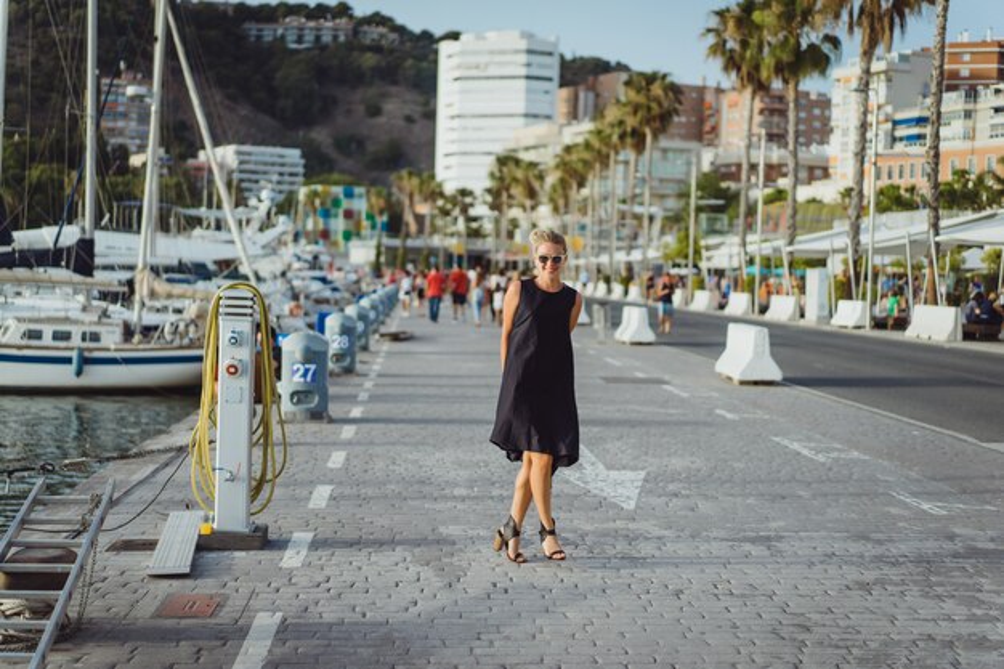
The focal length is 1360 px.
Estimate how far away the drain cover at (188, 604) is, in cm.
666.8
